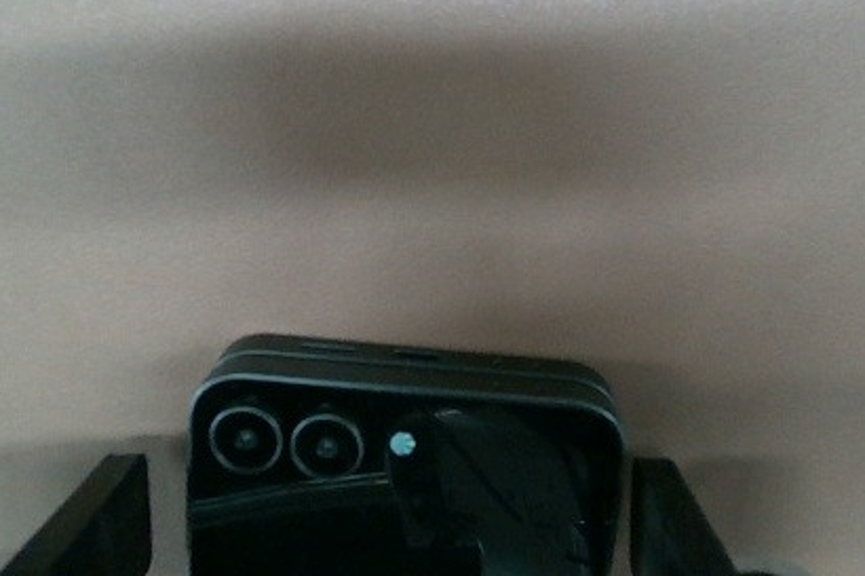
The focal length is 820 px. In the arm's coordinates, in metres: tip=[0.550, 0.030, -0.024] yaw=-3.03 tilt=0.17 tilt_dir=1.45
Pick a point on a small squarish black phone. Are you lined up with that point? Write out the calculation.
Small squarish black phone: pixel (302, 570)
Going straight down, the gripper lands at: (391, 476)
Gap right in the image: about -0.012 m
Gap up in the image: about 0.002 m
Image right, in the arm's axes = (cos(yaw), sin(yaw)) = (cos(-3.03), sin(-3.03)) = (-0.994, -0.111)
Image up, in the arm's axes = (-sin(yaw), cos(yaw)) = (0.111, -0.994)
Move = gap right * image right + gap up * image up = -0.012 * (-0.994, -0.111) + 0.002 * (0.111, -0.994) = (0.012, -0.001) m
New position = tip + move = (0.550, 0.030) + (0.012, -0.001) = (0.562, 0.029) m
Length of the move = sqrt(0.012^2 + (-0.001)^2) = 0.012 m
Lined up (within 0.02 m)? 0.012 < 0.02, so yes
